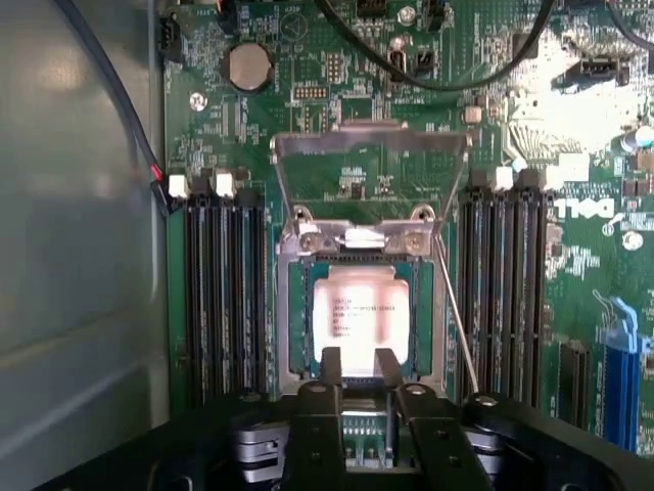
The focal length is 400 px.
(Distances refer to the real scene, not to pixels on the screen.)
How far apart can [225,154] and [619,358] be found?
0.653ft

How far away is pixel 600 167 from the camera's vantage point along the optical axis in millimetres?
178

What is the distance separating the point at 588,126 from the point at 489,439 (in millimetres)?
151

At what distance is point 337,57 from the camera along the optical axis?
0.595 ft

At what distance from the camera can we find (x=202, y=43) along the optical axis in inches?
7.27

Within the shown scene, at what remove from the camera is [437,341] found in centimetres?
18.3

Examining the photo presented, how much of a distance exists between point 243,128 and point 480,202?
0.365 feet

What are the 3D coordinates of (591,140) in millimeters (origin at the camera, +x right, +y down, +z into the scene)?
(118, -49, 177)

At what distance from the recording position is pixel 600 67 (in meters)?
0.168

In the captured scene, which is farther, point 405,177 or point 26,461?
point 405,177

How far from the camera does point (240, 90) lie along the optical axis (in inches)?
7.13

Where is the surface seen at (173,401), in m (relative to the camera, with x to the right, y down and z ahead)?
(-0.075, 0.074, 0.195)

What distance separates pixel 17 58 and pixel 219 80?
89 millimetres

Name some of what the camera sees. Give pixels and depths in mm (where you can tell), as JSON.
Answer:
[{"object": "cpu", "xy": [360, 322], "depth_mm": 180}, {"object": "retention plate", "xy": [368, 141]}]

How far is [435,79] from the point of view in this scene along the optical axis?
0.179m

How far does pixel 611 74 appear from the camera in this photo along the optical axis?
16.7 cm

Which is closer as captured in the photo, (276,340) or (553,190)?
(553,190)
